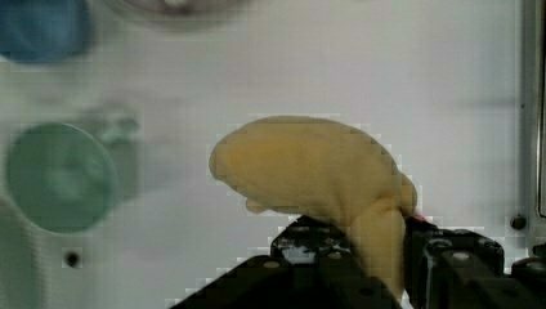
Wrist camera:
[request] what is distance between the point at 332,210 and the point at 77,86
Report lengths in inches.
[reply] 17.8 inches
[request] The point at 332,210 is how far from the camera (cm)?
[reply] 13.9 centimeters
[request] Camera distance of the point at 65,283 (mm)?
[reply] 478 millimeters
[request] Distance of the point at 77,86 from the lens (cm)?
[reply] 49.1 centimeters
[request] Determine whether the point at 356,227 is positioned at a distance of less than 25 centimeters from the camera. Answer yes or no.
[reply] yes
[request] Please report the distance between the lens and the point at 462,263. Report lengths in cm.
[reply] 11.1 centimeters
